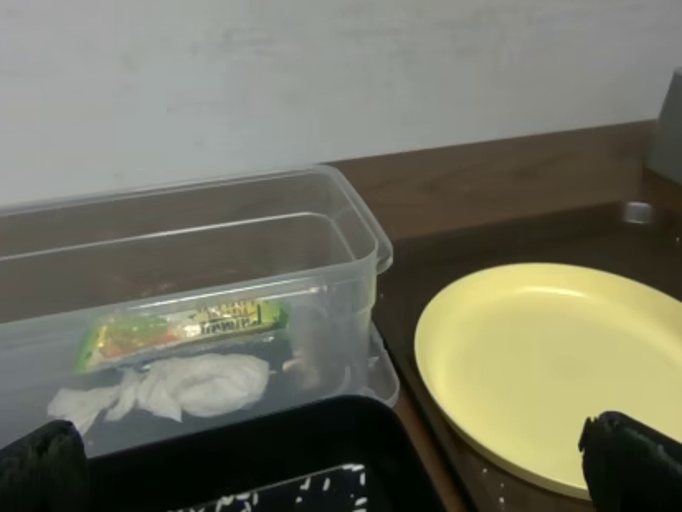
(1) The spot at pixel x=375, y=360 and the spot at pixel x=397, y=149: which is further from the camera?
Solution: spot at pixel x=397, y=149
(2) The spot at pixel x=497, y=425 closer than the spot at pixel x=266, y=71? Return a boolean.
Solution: true
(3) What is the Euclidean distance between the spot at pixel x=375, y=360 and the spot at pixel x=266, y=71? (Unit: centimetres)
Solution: 35.7
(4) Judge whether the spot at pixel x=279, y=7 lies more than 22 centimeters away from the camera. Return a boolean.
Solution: true
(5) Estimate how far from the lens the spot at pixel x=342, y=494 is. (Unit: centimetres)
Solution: 26.0
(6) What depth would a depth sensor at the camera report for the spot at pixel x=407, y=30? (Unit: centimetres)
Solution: 57.3
